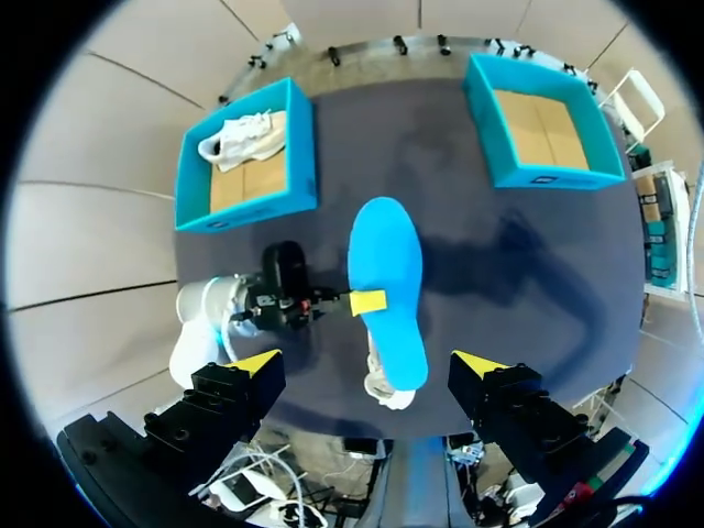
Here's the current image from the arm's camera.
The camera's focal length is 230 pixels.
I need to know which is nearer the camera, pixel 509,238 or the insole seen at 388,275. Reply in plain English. That's the insole seen at 388,275.
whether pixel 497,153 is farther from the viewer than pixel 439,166 no
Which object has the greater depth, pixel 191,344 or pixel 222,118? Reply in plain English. That's pixel 222,118.
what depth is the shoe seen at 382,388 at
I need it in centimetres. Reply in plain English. That's 37.0 cm.
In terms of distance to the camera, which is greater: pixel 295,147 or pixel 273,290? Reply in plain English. My answer is pixel 295,147.
